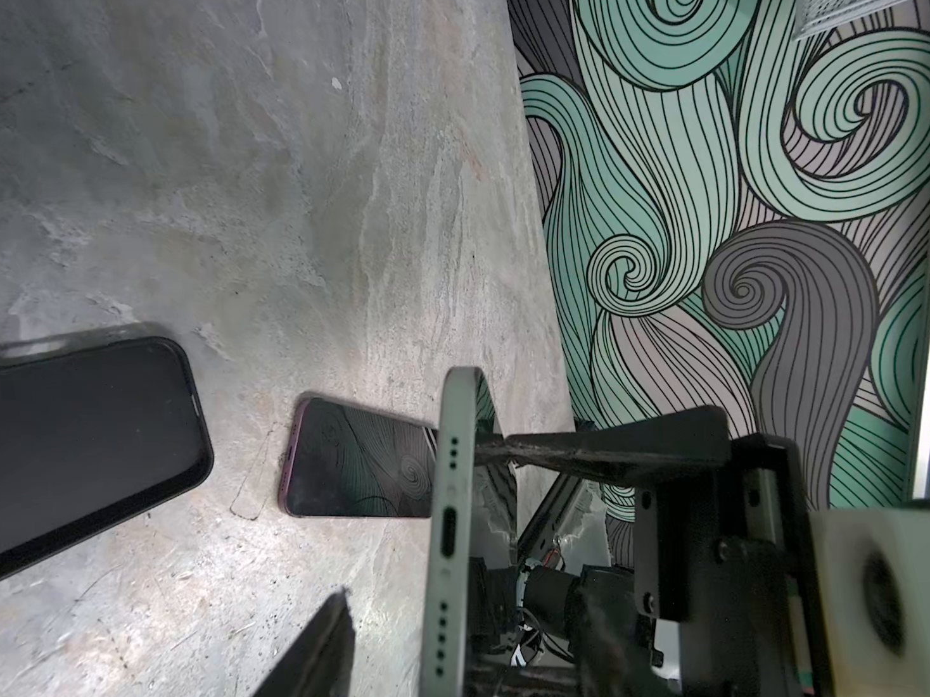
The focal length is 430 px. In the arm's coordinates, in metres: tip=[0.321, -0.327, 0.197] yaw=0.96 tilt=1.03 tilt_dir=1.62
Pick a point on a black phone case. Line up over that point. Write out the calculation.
Black phone case: at (25, 448)
Spot straight below the gripper: (149, 504)
Gap right in the picture ≈ -0.043 m
Gap up in the picture ≈ 0.027 m
Picture right, in the arm's axes = (cos(yaw), sin(yaw)) = (cos(0.96), sin(0.96)) = (0.574, 0.819)
Picture up, in the arm's axes = (-sin(yaw), cos(yaw)) = (-0.819, 0.574)
Move = gap right × picture right + gap up × picture up = -0.043 × (0.574, 0.819) + 0.027 × (-0.819, 0.574) = (-0.047, -0.020) m
Goal = tip + move = (0.321, -0.327) + (-0.047, -0.020) = (0.274, -0.347) m
Distance to move = √((-0.047)² + (-0.020)²) = 0.051 m
Lined up to begin with (within 0.02 m)? 0.051 ≥ 0.02, so no
